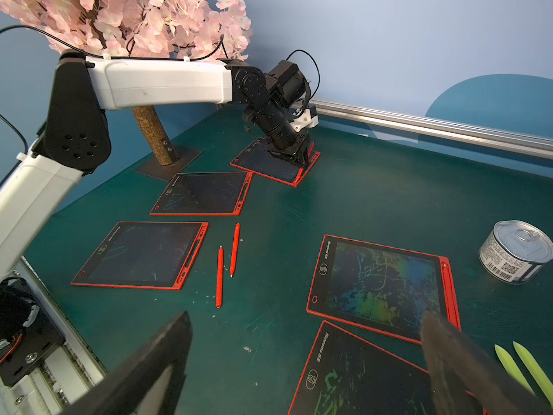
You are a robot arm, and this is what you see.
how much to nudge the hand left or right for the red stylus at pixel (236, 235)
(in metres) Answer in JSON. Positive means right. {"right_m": -0.140}
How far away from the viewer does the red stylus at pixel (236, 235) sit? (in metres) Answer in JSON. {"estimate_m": 0.494}
